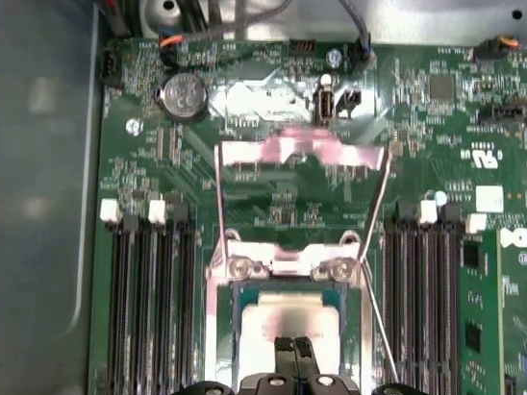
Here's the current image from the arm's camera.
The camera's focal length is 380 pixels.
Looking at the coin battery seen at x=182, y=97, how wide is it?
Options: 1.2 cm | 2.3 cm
2.3 cm
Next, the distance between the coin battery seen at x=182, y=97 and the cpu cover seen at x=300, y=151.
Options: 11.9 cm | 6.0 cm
6.0 cm
